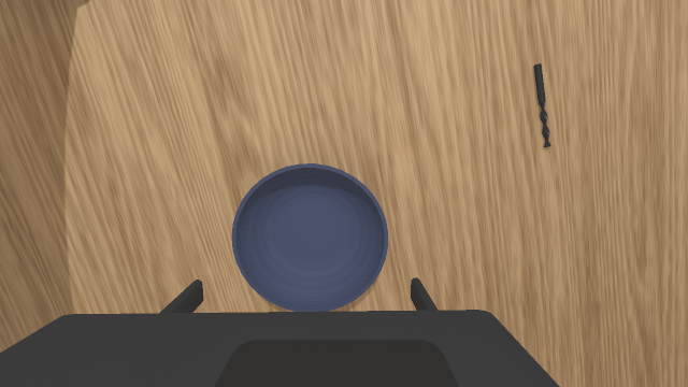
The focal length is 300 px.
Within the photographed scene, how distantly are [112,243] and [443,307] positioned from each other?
11.46 inches

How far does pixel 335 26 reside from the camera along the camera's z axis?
224 mm

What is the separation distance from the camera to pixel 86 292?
0.840 feet

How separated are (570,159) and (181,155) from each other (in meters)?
0.318

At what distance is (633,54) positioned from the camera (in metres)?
0.232

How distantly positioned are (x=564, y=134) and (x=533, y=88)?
47 mm

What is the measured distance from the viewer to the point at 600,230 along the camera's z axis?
25.7 cm

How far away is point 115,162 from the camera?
23.7 cm

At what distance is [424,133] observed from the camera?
0.239 metres

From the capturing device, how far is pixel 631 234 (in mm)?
258

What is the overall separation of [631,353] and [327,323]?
0.364 m

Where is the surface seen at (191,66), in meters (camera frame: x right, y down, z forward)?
(-0.116, -0.097, 0.226)

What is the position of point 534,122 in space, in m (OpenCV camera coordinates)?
(0.154, -0.058, 0.239)

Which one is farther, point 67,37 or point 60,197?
point 60,197

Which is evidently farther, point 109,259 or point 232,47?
point 109,259

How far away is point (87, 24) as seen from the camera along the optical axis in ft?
0.719
